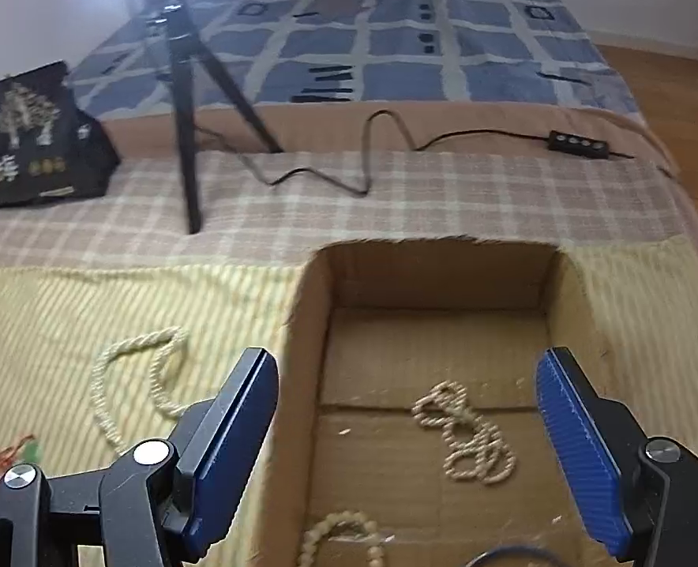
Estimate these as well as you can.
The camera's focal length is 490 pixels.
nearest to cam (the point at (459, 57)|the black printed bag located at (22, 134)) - The black printed bag located at (22, 134)
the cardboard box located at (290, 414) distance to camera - 26.0 cm
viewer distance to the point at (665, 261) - 34.7 cm
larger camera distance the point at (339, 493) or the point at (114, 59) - The point at (114, 59)
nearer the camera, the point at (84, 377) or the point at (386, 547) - The point at (386, 547)
